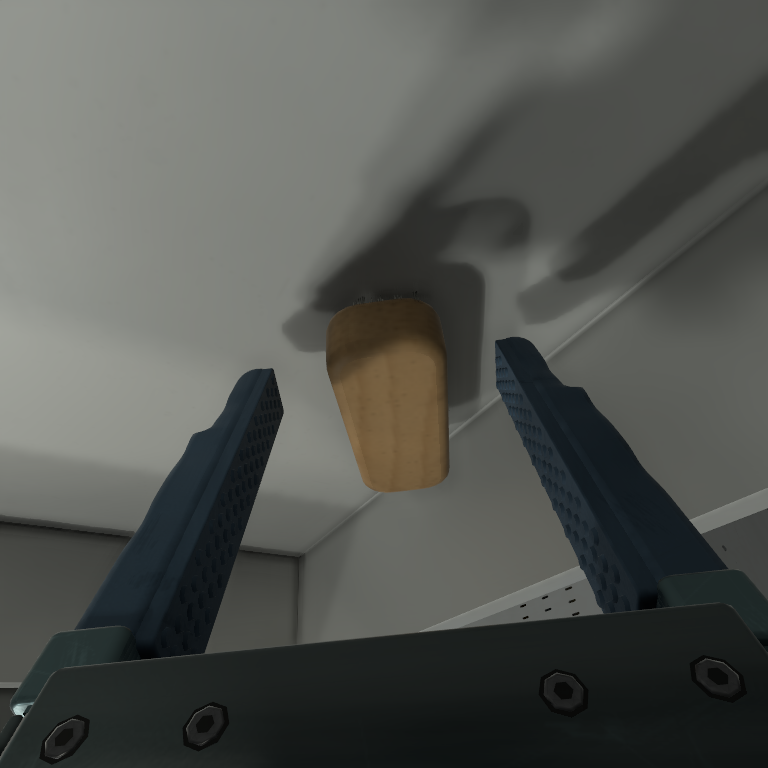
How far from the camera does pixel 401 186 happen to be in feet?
0.459

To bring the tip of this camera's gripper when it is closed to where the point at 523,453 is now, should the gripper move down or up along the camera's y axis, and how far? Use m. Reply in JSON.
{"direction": "down", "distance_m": 0.030}

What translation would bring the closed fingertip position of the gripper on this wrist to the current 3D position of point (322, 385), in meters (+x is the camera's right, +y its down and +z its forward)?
(-0.026, 0.003, 0.040)

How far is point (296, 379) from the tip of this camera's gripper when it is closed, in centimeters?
5.0

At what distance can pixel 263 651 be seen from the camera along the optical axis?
6.1cm

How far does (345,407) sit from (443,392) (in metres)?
0.031

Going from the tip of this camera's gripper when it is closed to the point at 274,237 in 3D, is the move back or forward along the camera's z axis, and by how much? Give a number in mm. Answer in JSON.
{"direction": "back", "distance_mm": 18}

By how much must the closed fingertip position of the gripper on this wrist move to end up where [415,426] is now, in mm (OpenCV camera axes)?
(10, 17, 6)

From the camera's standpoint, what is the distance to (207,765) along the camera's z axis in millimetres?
50

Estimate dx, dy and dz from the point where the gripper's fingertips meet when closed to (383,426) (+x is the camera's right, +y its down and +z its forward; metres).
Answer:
(-0.001, 0.017, 0.004)

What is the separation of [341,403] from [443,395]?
32mm

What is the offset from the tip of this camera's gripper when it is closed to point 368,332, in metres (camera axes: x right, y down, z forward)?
(-0.005, -0.012, -0.025)

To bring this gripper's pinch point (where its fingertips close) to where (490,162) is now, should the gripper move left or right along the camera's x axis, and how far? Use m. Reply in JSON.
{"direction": "right", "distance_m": 0.028}

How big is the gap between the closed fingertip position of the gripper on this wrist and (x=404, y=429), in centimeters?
2.0

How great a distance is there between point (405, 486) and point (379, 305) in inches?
3.51

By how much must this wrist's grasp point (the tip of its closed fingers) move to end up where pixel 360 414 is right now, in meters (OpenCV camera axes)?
(-0.008, 0.012, -0.002)

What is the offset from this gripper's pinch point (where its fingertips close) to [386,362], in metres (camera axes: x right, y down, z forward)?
(0.000, -0.004, -0.022)

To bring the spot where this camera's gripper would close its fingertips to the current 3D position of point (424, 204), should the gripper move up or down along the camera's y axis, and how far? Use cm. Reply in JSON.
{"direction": "up", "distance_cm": 4.8}

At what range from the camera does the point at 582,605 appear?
20.29 inches

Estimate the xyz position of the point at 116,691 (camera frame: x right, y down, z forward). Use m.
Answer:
(-0.030, 0.035, 0.058)
